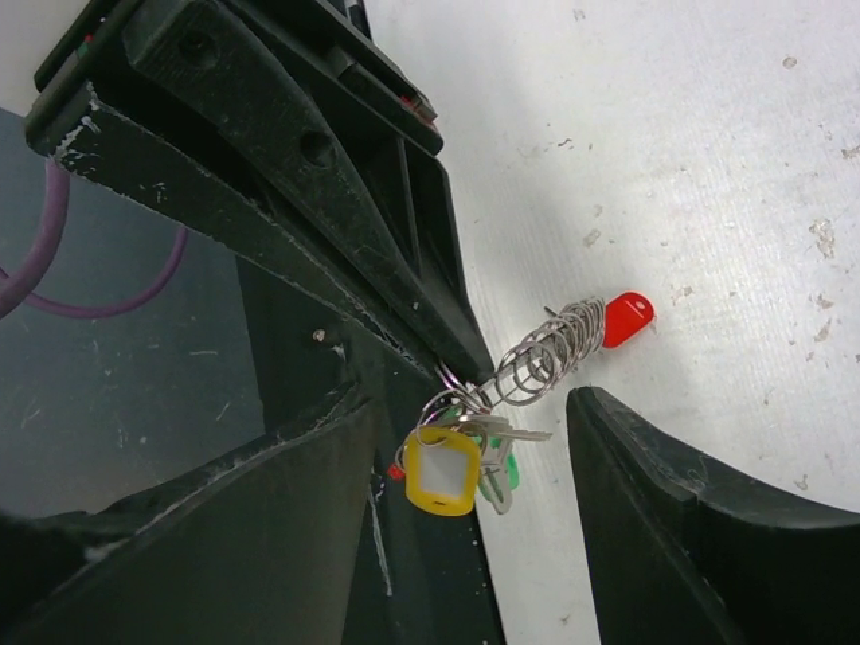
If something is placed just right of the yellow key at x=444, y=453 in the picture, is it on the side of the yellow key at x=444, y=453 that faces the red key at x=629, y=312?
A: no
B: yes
B
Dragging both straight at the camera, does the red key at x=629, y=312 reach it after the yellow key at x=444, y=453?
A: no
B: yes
B
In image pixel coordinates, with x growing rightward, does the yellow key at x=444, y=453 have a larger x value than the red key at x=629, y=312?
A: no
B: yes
A
